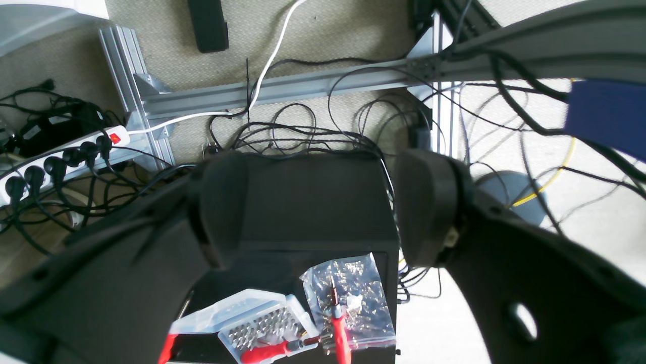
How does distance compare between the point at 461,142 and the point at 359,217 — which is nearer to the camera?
the point at 359,217

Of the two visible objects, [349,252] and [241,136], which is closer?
[349,252]

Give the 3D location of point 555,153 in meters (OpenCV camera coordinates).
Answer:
(0.441, -0.061, 0.527)

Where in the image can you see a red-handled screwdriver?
(275, 349)

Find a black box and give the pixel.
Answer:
(313, 201)

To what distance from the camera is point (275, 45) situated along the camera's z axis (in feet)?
1.505

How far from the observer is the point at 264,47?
46.0 cm

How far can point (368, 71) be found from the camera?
1.485 ft

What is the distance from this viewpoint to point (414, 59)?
0.433m

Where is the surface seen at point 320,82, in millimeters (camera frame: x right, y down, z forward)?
(-13, -176, 471)

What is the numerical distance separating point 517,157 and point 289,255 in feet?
1.561

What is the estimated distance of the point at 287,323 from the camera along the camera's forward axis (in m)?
0.355

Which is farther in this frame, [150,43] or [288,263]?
[150,43]

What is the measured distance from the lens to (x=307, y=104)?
0.498 metres

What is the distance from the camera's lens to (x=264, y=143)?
0.520m

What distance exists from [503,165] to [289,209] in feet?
1.416

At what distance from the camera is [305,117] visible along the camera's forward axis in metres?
0.504

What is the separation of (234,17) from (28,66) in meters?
0.374

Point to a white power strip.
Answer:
[60,156]

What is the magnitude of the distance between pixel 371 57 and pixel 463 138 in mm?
237
